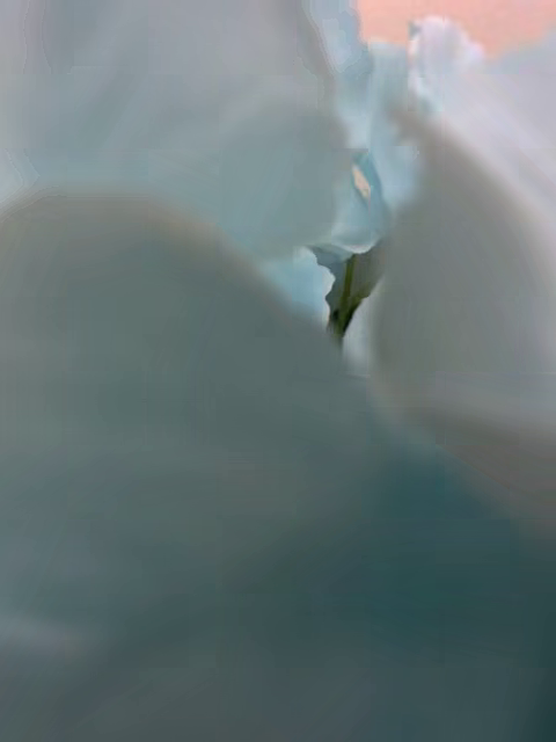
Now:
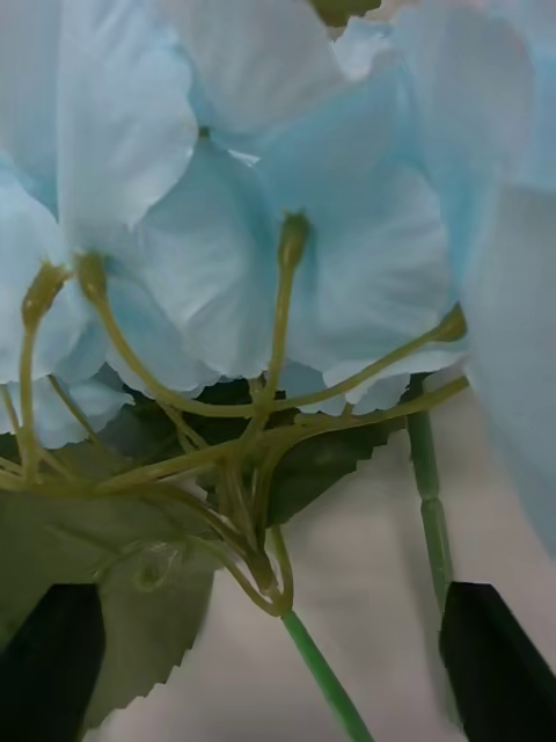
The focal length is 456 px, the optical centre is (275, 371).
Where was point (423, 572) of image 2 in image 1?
out of view
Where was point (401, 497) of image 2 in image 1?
out of view
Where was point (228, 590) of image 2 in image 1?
out of view
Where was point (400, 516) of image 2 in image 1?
out of view
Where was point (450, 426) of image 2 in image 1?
out of view
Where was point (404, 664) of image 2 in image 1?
out of view
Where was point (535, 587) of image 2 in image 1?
out of view
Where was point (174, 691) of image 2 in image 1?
out of view
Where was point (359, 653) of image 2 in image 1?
out of view
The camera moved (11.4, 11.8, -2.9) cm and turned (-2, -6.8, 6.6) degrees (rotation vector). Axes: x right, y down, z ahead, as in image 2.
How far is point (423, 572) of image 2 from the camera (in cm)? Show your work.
Match in image 1: out of view, so can't triangulate
Depth ≈ 12.3 cm
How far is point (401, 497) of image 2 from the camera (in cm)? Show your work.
Match in image 1: out of view, so can't triangulate
Depth ≈ 12.4 cm
